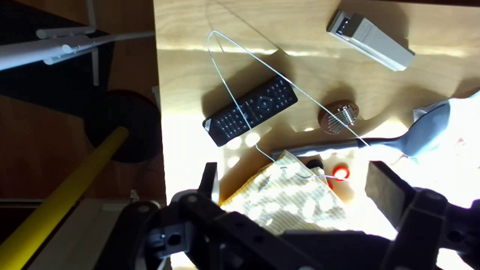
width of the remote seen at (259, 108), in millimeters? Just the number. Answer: 55
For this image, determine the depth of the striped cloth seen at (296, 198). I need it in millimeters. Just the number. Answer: 520
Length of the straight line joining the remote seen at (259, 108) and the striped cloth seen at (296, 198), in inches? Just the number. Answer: 7.5
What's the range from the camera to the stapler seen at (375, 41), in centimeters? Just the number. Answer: 39.0
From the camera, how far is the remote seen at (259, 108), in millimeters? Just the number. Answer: 457
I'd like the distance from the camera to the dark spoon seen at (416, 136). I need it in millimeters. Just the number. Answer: 465
